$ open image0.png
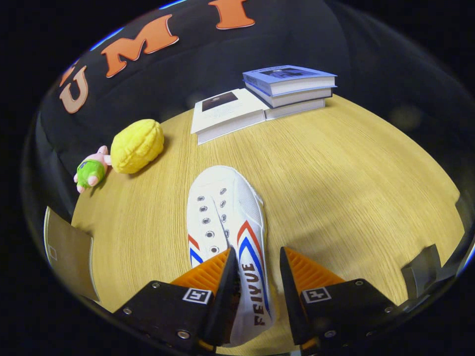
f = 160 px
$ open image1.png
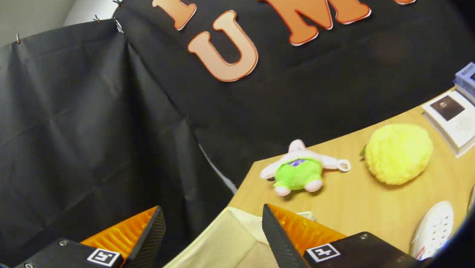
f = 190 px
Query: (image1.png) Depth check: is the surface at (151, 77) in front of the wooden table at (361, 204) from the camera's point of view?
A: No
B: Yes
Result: A
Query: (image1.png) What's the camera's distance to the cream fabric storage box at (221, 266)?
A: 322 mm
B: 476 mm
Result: A
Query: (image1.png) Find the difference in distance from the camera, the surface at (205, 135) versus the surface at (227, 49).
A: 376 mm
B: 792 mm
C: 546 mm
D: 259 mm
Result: D
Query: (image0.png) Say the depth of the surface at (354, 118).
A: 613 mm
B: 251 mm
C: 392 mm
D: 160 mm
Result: B
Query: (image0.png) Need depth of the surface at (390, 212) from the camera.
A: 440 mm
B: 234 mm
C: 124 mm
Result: C
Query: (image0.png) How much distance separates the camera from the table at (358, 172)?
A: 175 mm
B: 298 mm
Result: A
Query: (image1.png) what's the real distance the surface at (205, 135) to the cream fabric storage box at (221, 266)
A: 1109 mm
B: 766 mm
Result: B
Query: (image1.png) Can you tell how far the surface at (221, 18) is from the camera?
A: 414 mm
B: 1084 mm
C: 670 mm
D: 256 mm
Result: C
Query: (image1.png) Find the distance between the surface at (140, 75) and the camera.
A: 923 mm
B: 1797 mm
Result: A
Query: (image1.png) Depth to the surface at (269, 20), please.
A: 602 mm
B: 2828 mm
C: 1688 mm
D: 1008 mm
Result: A
